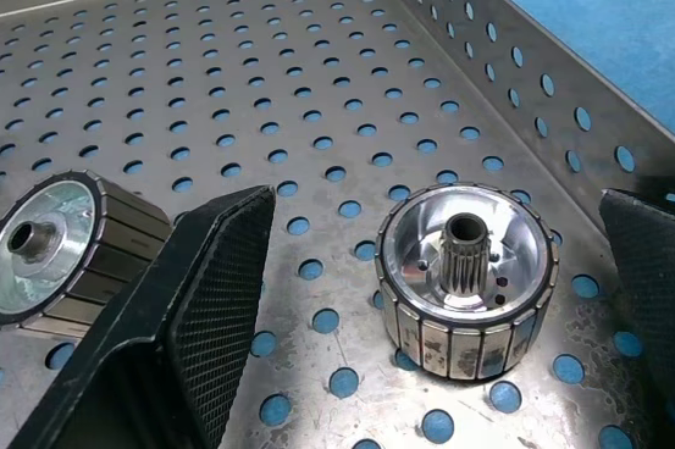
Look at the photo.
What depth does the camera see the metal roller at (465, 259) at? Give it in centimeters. Around 8.3 centimeters.
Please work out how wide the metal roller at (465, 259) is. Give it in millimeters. 32 millimeters, roughly.
